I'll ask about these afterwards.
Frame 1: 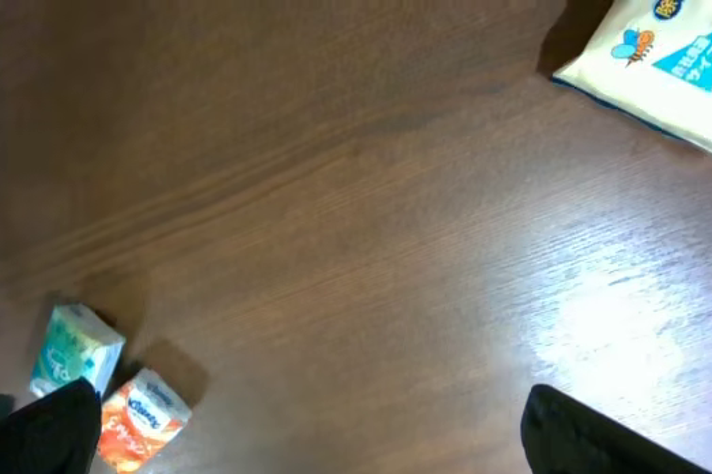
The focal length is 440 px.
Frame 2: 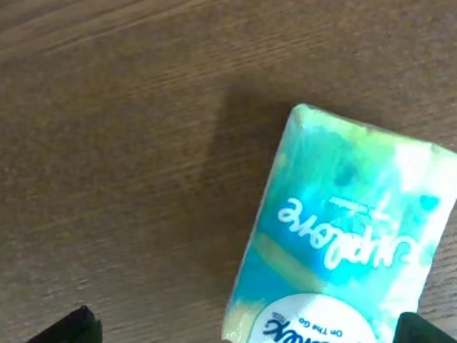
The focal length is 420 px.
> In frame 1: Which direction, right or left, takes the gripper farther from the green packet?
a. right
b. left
a
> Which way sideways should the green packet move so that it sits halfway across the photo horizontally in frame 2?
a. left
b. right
a
